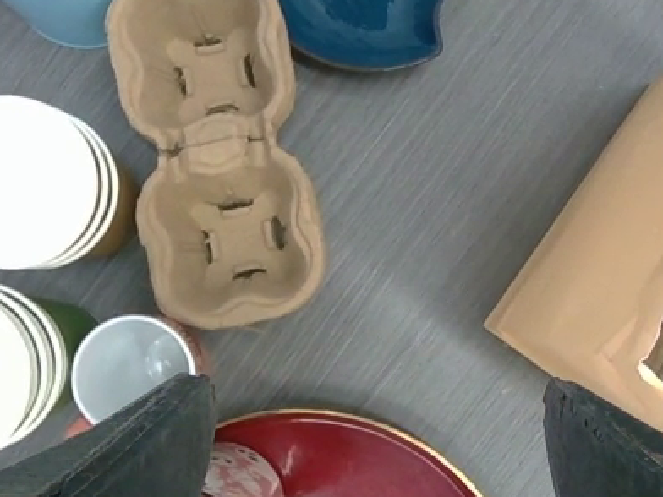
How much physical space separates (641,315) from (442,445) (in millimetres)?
264

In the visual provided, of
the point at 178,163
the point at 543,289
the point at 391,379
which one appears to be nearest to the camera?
the point at 543,289

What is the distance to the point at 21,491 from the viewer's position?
0.274 feet

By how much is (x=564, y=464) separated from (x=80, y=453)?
0.289 feet

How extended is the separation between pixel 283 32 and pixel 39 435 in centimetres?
31.0

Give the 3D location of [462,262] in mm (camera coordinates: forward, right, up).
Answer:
(455, 91, -10)

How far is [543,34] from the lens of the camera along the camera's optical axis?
18.28 inches

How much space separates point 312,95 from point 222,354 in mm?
188

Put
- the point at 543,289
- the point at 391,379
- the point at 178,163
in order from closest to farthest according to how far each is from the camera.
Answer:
the point at 543,289
the point at 178,163
the point at 391,379

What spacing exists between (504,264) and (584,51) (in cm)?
16.0

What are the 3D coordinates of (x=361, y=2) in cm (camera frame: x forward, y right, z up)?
(45.4, 2.1, 16.2)

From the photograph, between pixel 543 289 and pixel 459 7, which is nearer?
pixel 543 289

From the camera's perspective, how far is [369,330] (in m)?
0.46

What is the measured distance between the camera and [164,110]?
0.44m

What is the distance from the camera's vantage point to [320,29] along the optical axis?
17.57 inches

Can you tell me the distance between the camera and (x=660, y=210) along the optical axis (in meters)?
0.25

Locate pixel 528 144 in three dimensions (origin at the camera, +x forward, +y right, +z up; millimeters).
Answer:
(459, 137, 72)

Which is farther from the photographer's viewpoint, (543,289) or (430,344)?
(430,344)

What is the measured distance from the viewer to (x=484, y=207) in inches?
18.01

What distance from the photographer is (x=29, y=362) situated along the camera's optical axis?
32.2 centimetres

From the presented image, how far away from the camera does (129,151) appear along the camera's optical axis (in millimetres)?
472

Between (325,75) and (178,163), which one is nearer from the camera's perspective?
(178,163)

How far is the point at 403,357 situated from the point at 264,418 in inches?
4.01
